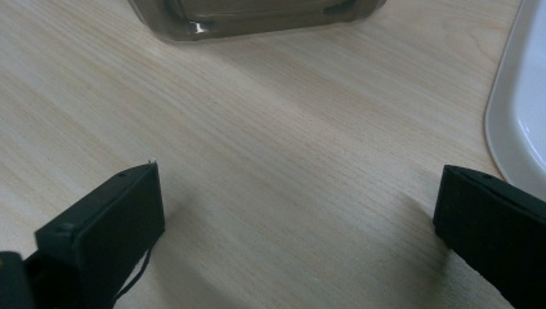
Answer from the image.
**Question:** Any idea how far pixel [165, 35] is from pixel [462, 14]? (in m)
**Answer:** 0.151 metres

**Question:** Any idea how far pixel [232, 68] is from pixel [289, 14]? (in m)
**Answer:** 0.039 metres

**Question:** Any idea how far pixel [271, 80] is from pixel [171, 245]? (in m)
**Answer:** 0.078 metres

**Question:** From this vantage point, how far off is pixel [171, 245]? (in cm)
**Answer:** 9.3 centimetres

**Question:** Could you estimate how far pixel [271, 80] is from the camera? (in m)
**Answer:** 0.124 metres

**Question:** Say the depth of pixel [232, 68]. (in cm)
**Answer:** 12.7 centimetres

